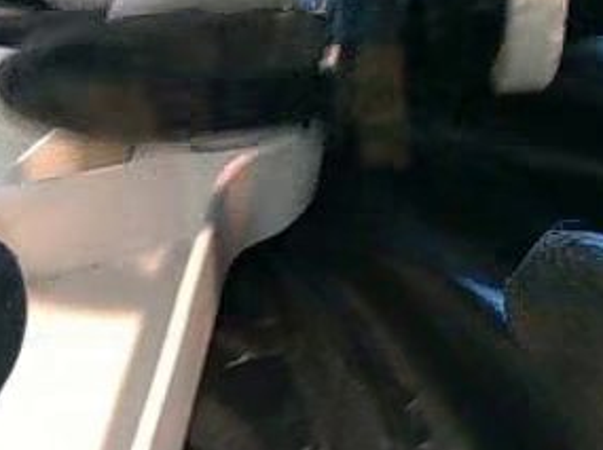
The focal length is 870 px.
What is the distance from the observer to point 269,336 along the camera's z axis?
0.197m

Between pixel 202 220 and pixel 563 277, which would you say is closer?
pixel 563 277

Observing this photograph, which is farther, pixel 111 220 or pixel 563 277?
pixel 111 220

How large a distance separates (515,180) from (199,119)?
0.295ft

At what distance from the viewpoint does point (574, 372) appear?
0.095m

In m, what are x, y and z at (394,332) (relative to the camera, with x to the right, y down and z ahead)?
(0.020, 0.024, 0.197)

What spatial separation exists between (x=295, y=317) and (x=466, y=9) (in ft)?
0.256

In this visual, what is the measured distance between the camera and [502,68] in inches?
7.05

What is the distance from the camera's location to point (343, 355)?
19.4 cm

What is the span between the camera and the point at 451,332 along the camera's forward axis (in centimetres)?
19.6

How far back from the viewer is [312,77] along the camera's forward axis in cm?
18.3

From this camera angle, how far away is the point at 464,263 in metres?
0.209

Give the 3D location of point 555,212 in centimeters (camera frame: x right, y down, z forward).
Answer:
(6.3, -0.4, 22.1)

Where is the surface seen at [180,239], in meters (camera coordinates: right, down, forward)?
(-0.028, 0.003, 0.197)

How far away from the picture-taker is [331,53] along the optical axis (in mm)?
183

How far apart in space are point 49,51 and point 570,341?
123mm

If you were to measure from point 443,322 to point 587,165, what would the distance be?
66 millimetres

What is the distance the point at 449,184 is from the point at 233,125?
0.068 meters

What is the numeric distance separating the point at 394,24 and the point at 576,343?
0.321ft

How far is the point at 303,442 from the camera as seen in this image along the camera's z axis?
0.181 meters
